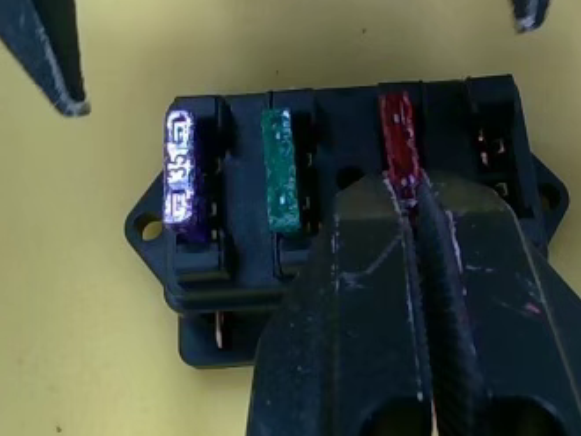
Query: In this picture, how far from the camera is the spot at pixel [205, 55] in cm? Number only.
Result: 14.4
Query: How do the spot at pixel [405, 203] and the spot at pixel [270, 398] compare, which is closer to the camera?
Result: spot at pixel [270, 398]
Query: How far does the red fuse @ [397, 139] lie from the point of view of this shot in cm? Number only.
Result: 10.7
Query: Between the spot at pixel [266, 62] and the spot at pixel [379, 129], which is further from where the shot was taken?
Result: spot at pixel [266, 62]
